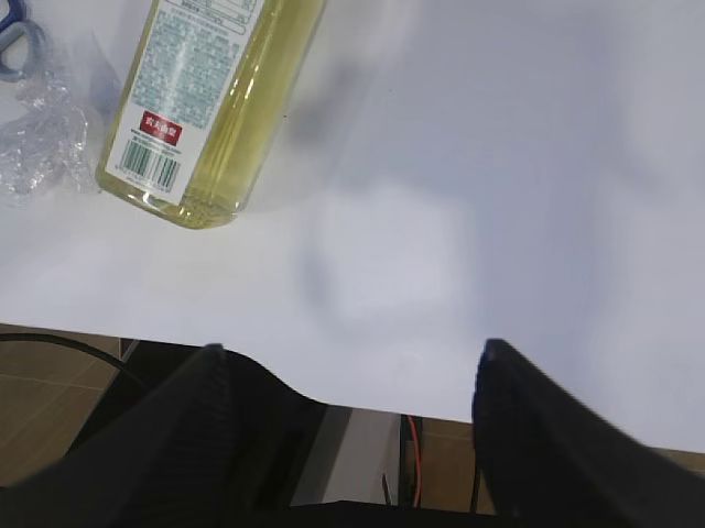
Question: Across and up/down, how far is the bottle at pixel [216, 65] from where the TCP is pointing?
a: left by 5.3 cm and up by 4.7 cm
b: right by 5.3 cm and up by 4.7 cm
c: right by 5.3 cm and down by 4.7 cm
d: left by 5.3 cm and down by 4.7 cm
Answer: a

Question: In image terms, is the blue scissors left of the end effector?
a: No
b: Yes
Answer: b

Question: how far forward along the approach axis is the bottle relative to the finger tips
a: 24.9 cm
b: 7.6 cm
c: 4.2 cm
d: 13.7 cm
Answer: d

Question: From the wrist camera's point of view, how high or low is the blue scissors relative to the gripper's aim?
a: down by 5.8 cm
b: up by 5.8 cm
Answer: b

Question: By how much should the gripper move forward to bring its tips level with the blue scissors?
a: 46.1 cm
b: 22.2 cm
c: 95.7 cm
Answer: b

